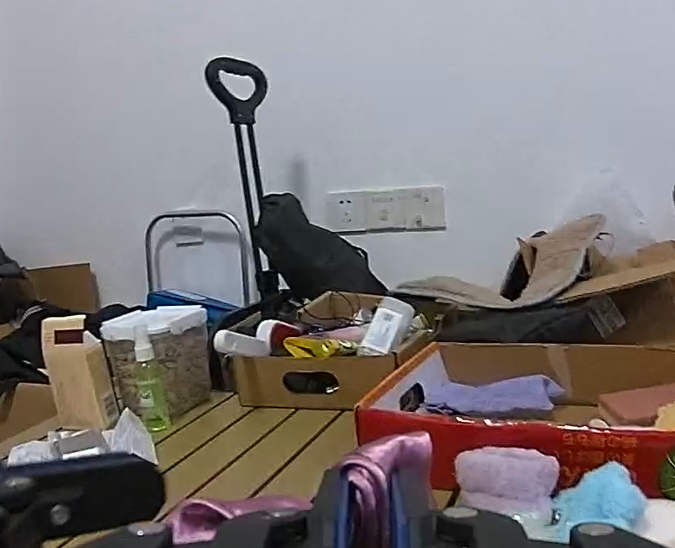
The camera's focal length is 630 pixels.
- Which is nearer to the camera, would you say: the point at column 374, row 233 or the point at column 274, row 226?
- The closer one is the point at column 274, row 226.
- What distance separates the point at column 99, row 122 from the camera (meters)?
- Roughly 1.55 metres.
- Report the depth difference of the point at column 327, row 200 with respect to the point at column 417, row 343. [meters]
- Around 0.58 metres, I think.
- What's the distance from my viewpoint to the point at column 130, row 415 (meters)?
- Its depth is about 0.72 metres.
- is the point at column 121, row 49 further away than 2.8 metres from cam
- no
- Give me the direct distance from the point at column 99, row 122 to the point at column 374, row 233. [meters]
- That's roughly 0.81 metres.
